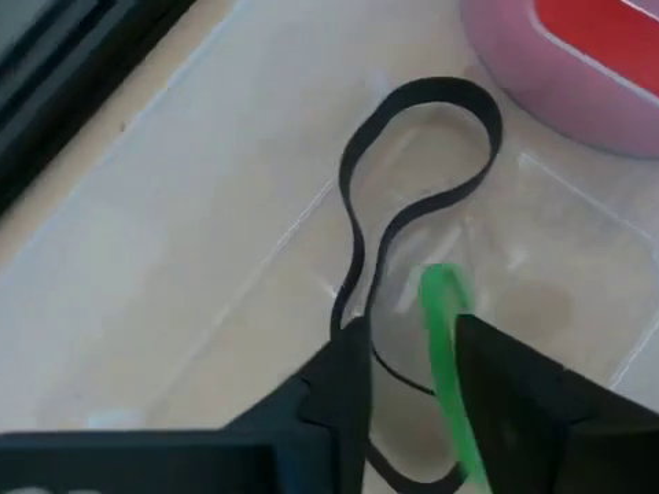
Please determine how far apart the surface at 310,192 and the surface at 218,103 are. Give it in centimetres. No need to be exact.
around 6 cm

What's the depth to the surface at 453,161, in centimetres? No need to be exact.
around 16 cm

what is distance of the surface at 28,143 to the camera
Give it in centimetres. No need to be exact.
around 18 cm

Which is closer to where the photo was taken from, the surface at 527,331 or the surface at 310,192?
the surface at 527,331

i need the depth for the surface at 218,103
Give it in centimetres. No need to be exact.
around 19 cm

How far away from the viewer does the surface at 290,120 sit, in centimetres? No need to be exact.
around 18 cm

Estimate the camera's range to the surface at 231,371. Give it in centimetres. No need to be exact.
around 16 cm

